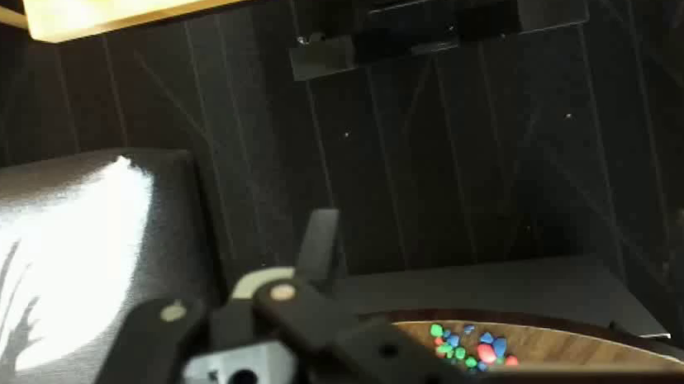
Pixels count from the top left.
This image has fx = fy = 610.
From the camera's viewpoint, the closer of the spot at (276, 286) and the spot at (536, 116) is the spot at (276, 286).
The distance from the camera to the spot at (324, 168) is 1.42 m.
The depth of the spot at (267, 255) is 1.47 m.
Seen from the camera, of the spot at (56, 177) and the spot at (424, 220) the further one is the spot at (424, 220).
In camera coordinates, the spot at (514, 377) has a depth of 0.09 m.
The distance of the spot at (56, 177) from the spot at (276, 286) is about 1.17 m.
